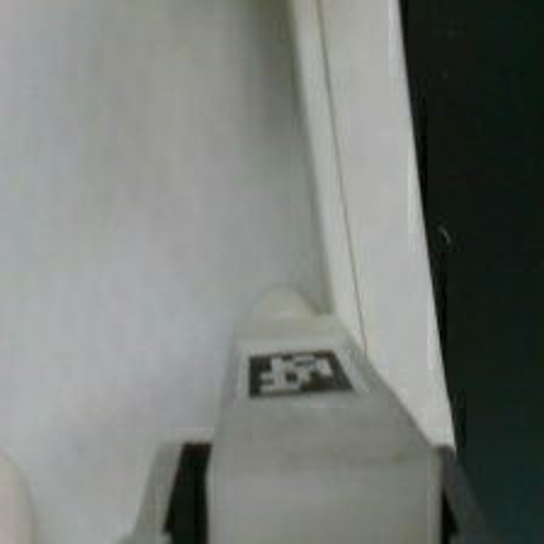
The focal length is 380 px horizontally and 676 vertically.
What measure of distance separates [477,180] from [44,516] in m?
0.181

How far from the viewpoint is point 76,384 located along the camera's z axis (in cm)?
15.0

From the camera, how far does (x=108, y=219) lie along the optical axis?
0.143 metres

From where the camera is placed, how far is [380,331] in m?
0.116

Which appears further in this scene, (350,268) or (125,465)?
(125,465)

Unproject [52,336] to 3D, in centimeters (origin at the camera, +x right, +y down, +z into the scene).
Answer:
(-8.6, 1.5, 14.9)

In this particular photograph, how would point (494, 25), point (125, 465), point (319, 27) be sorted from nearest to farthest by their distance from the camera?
1. point (319, 27)
2. point (494, 25)
3. point (125, 465)

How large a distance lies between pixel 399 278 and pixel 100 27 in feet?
0.371

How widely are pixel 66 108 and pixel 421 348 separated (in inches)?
5.14

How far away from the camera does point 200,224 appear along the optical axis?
142 mm

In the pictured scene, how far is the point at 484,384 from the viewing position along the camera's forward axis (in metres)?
0.142

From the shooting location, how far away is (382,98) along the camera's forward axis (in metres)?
0.109

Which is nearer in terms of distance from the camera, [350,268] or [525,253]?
[350,268]

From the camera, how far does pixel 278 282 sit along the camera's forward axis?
142 mm

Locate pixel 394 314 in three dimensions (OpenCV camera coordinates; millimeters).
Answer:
(36, 8, 115)

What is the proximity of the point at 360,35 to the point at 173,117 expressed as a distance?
0.068 meters

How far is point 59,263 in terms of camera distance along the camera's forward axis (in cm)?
14.6

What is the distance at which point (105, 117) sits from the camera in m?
0.140

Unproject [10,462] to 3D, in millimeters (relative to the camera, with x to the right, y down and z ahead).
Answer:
(-105, 43, 152)

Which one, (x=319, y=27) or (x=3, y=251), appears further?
(x=3, y=251)

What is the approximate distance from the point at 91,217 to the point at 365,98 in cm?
10.2

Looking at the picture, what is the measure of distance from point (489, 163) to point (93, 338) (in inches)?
5.89

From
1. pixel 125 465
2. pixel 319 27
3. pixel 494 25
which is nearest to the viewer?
pixel 319 27
